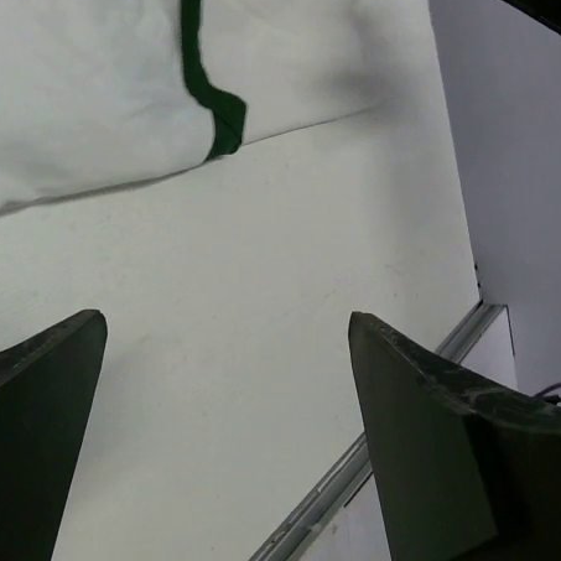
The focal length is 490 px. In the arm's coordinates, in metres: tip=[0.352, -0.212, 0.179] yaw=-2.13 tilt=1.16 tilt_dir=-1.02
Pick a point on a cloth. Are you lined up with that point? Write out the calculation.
Cloth: pixel (43, 83)
Spot straight below the gripper: (19, 315)
Gap right in the image ~ -0.008 m (measured in the arm's xy plane; from this camera angle, the point appears right of the landing spot)
Gap up in the image ~ 0.115 m
Image right, in the arm's axes = (cos(yaw), sin(yaw)) = (cos(-2.13), sin(-2.13)) = (-0.531, -0.848)
Image up, in the arm's axes = (-sin(yaw), cos(yaw)) = (0.848, -0.531)
Move = gap right * image right + gap up * image up = -0.008 * (-0.531, -0.848) + 0.115 * (0.848, -0.531) = (0.102, -0.054) m
New position = tip + move = (0.352, -0.212) + (0.102, -0.054) = (0.454, -0.266) m
Length of the move = sqrt(0.102**2 + (-0.054)**2) = 0.115 m
Lined up (within 0.02 m)? 0.115 >= 0.02, so no
